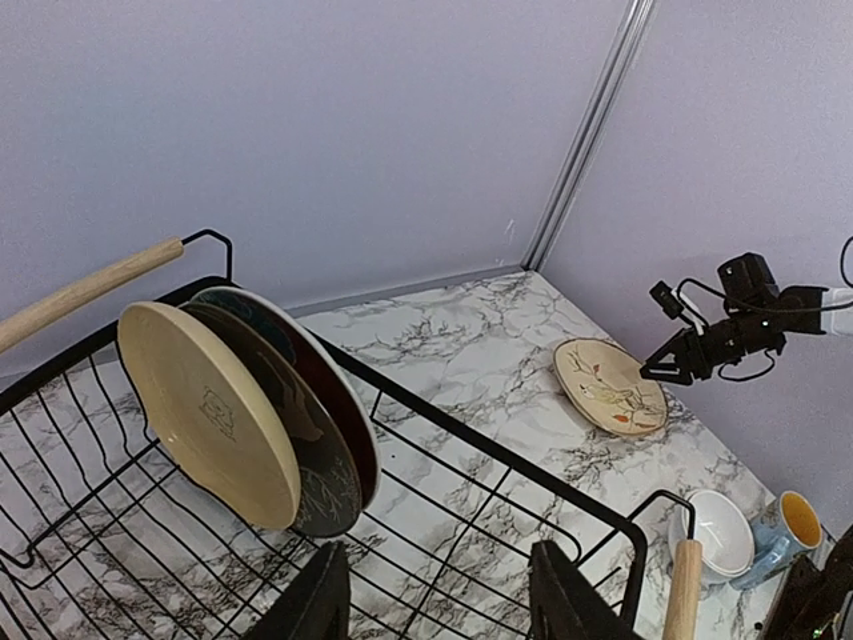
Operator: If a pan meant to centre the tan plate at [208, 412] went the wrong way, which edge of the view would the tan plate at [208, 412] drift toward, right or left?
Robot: left
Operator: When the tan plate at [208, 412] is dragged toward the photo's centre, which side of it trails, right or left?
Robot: left
